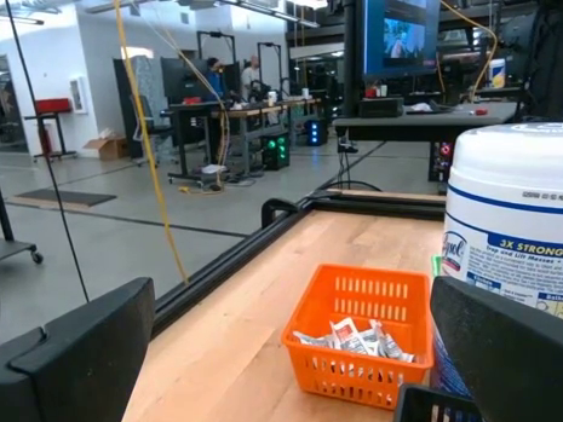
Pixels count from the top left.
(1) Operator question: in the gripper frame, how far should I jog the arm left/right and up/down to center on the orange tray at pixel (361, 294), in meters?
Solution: right 0.099 meters / down 0.153 meters
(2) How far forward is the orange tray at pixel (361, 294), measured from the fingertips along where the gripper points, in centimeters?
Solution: 25.9 centimeters
